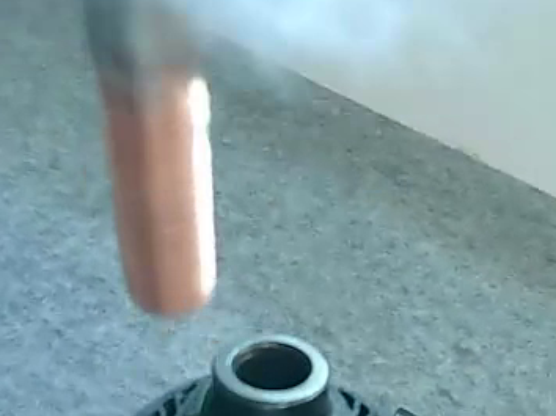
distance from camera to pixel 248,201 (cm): 38.1
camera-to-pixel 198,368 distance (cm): 27.9
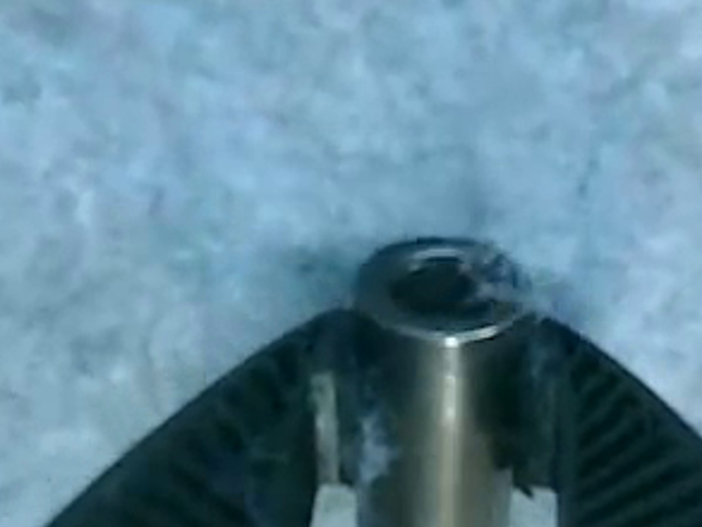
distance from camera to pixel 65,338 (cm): 12.8
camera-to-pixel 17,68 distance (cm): 10.8
